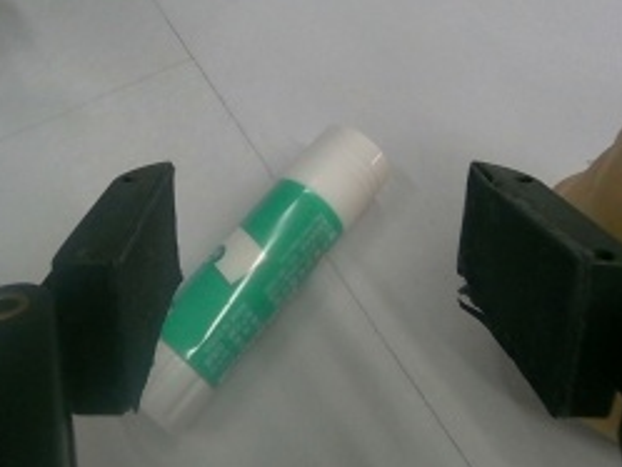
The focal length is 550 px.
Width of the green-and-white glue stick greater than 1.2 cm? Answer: Yep
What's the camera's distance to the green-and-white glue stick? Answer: 14.3 cm
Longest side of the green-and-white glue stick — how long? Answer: 9.6 cm
